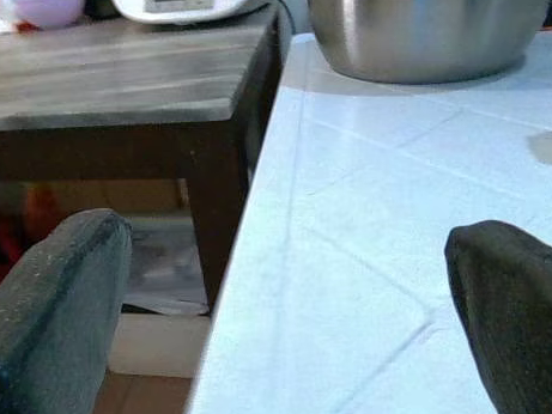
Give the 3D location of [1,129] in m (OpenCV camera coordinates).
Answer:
(-0.289, -0.082, 0.491)

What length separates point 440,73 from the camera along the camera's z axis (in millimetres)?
463

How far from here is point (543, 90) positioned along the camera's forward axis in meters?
0.439

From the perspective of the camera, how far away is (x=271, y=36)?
0.785 metres

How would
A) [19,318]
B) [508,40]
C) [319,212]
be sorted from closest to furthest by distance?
[19,318], [319,212], [508,40]

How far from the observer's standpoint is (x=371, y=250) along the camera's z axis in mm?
246

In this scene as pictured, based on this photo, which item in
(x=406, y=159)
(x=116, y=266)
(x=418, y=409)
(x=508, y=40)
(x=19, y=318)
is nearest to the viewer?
(x=19, y=318)

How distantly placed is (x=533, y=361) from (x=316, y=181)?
0.796ft

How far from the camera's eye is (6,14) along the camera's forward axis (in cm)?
94.7

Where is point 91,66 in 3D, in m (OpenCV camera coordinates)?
(-0.247, -0.188, 0.632)

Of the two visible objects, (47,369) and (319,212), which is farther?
(319,212)

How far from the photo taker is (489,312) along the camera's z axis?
88mm

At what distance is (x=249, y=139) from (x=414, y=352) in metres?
0.391

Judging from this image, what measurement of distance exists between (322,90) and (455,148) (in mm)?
177

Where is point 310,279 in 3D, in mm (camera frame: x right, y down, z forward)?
(16, 34, 228)

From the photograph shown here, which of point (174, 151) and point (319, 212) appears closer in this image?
point (319, 212)

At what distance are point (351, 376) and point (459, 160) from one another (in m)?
0.197

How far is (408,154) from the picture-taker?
1.119 feet

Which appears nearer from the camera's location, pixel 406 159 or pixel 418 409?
pixel 418 409

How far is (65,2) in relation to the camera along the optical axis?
2.931ft

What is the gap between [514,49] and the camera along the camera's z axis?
47.1 cm

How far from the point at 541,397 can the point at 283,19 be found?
3.419 ft

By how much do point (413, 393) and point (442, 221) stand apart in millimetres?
117
